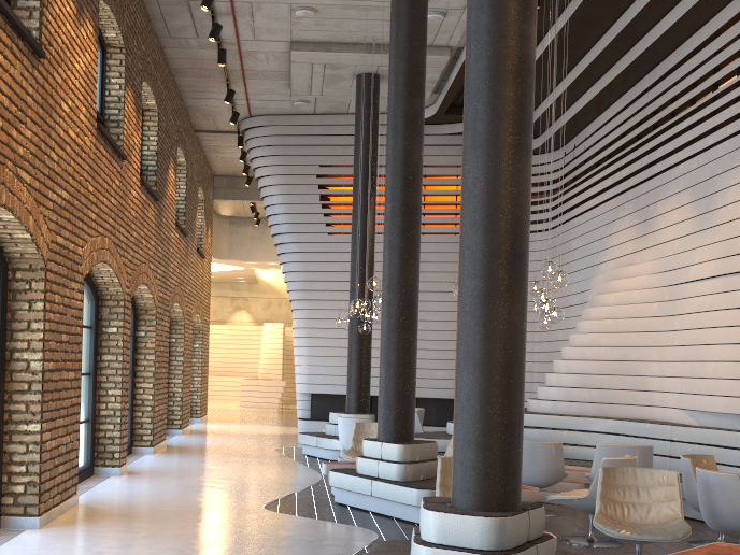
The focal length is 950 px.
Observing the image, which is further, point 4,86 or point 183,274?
point 183,274

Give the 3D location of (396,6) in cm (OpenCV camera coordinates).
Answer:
(25, -267, 980)

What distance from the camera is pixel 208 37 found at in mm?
13046

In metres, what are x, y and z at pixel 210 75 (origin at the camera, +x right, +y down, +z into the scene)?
(-2.64, -3.30, 15.82)

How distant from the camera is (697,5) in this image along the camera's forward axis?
10761 mm

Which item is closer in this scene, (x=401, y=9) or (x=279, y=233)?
(x=401, y=9)

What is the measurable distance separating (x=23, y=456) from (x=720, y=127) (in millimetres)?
7966

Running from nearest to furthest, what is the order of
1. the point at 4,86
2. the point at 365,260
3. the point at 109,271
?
the point at 4,86 → the point at 109,271 → the point at 365,260

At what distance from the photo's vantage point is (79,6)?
8981mm

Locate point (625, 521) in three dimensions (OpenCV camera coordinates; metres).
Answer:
(1.88, 1.80, 7.01)

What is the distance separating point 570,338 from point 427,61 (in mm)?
4664

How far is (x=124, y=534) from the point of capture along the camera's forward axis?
24.9 ft

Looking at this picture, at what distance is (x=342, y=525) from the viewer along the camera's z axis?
845 cm

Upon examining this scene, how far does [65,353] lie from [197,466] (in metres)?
4.69

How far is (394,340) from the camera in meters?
9.45

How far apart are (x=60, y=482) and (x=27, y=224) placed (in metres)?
2.60

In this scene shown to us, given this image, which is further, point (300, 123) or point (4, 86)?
point (300, 123)

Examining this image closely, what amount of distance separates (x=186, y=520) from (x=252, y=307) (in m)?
30.4

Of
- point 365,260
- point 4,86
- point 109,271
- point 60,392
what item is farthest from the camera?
point 365,260

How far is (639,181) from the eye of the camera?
42.1 feet

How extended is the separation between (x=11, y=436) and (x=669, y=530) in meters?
5.23

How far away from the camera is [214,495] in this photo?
1004 centimetres

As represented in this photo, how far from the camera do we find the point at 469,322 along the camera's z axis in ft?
16.8
